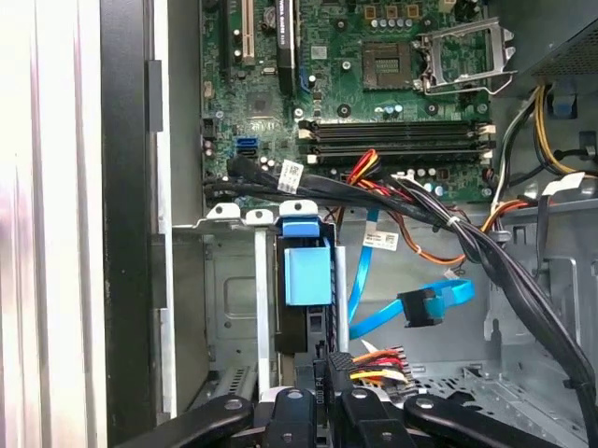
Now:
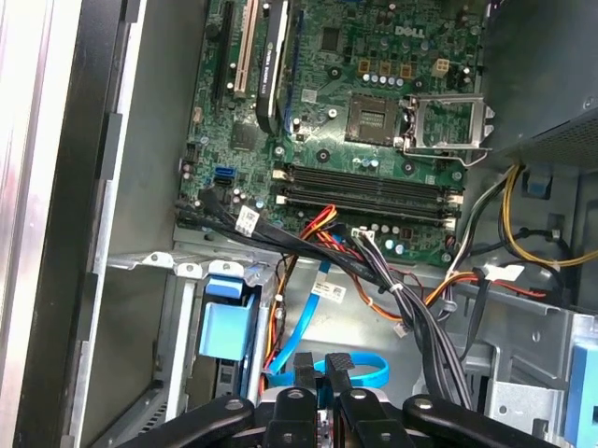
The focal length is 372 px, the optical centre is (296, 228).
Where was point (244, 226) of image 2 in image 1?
[287, 182]
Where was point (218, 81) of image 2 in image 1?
[224, 51]
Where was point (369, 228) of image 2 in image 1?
[406, 173]
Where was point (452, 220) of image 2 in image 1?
[489, 150]
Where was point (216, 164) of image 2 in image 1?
[236, 137]
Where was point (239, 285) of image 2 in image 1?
[315, 223]
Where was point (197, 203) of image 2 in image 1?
[225, 178]
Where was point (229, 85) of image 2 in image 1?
[236, 53]
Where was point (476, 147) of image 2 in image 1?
[500, 72]
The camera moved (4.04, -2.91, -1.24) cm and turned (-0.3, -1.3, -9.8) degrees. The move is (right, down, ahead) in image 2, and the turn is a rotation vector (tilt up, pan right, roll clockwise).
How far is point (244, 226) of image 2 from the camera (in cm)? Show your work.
Same point in image 1: (287, 182)
Lens distortion: small
Without the rotation = (287, 182) rotated by (0.3, 1.3, 9.8) degrees = (304, 180)
Disparity in x = 304 − 244 = 60 px
Pixels from centre = 304 − 296 = 8 px
Depth = (focal length × move right − pixels from centre × move ahead) ÷ disparity = (372 × 4.04 − 8 × (-1.24)) ÷ 60 = (1502.88 − (-9.92)) ÷ 60 = 1512.8 ÷ 60 = 25.2 cm
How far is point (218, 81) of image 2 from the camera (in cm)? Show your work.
Same point in image 1: (224, 51)
Lens distortion: small
Without the rotation = (224, 51) rotated by (0.3, 1.3, 9.8) degrees = (264, 40)
Disparity in x = 264 − 218 = 46 px
Pixels from centre = 264 − 296 = -32 px
Depth = (focal length × move right − pixels from centre × move ahead) ÷ disparity = (372 × 4.04 − (-32) × (-1.24)) ÷ 46 = (1502.88 − 39.68) ÷ 46 = 1463.2 ÷ 46 = 31.8 cm
